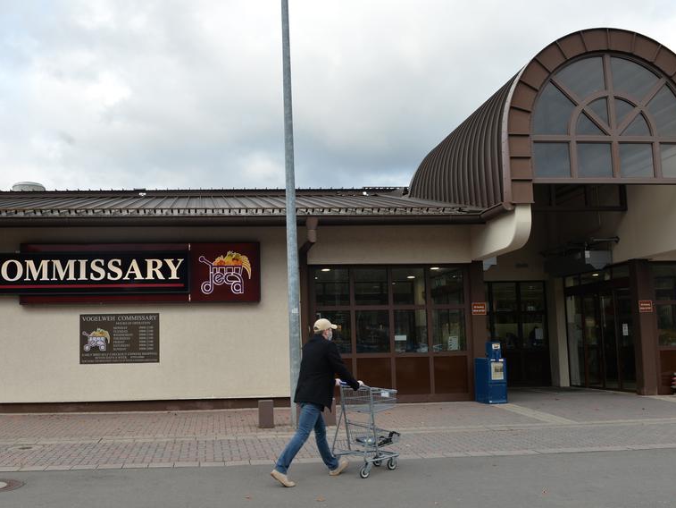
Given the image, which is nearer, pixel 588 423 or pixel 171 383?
pixel 588 423

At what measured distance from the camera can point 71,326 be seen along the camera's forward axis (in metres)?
14.0

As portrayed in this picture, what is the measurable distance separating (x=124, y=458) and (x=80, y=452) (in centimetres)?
81

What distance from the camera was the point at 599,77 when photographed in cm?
1393

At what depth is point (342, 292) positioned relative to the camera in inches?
592

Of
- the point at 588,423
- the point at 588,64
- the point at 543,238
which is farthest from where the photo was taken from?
the point at 543,238

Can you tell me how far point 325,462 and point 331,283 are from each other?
7.19 metres

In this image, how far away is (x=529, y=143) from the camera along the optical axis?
13.4 metres

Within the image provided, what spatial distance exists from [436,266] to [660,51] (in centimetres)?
620

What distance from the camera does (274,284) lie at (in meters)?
14.5

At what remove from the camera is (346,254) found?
15.0 meters

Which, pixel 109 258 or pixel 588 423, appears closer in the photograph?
pixel 588 423

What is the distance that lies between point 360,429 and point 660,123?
8.43 meters

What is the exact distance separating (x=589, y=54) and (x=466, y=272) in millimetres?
5055

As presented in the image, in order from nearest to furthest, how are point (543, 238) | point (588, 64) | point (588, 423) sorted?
point (588, 423) → point (588, 64) → point (543, 238)

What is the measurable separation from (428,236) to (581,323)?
5.14m

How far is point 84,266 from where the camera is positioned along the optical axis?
1407 centimetres

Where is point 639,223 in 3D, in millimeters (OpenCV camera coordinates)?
(6583, -671, 15391)

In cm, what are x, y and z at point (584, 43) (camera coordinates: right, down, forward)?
(482, -411, 1381)

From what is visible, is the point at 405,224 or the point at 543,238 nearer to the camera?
the point at 405,224

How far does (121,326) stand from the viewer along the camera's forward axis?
46.1 ft

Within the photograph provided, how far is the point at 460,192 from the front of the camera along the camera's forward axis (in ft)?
52.1

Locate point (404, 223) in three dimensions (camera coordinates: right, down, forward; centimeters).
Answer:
(135, -63, 1445)
